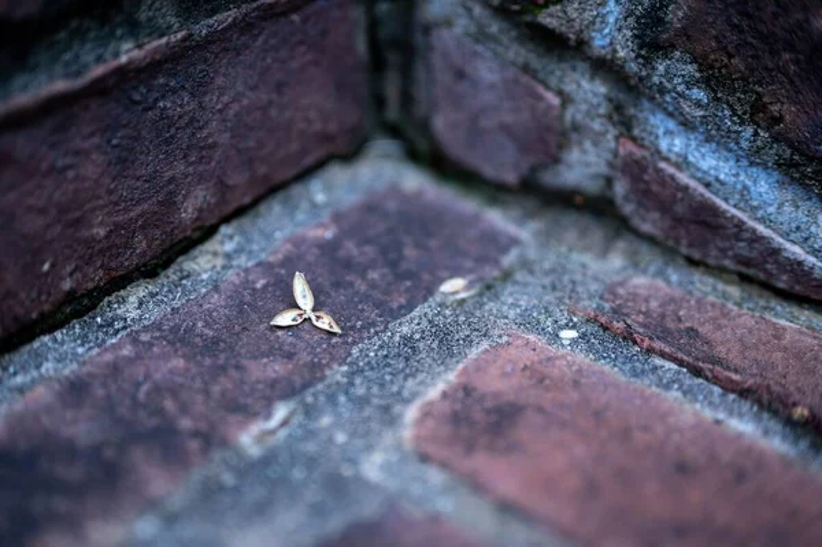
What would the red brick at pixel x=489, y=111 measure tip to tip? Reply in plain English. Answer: It's about 10.0 centimetres long.
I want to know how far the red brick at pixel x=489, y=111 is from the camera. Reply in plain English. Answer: Its depth is about 73.9 centimetres.
